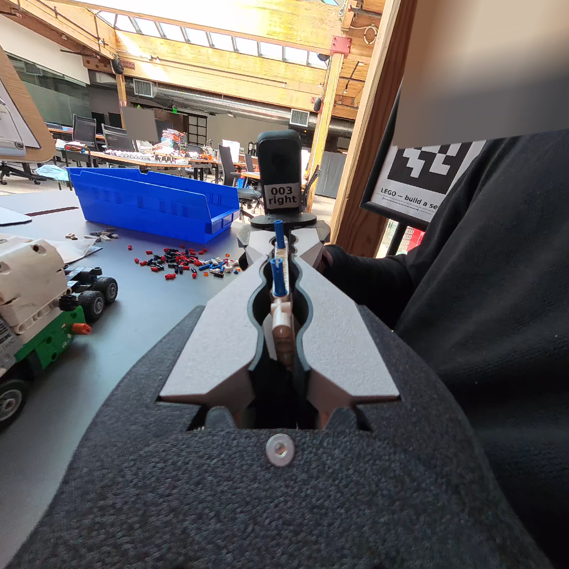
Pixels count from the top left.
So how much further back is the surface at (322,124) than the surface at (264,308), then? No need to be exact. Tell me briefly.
The surface at (322,124) is 433 centimeters farther back.
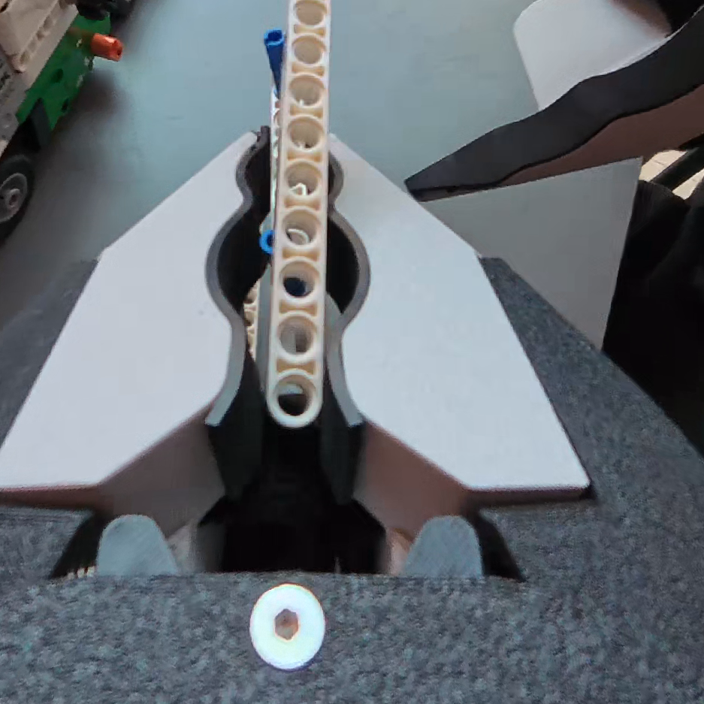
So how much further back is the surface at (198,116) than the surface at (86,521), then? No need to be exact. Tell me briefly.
The surface at (198,116) is 16 centimeters farther back.
